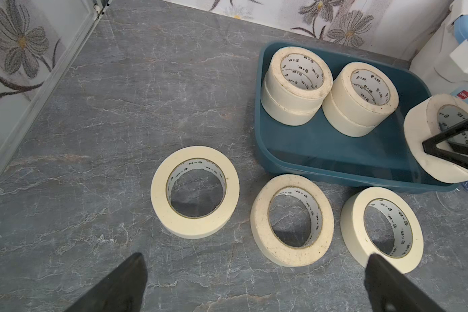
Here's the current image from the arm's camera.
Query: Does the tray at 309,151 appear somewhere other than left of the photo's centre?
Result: yes
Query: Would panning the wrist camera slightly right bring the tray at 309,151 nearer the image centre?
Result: yes
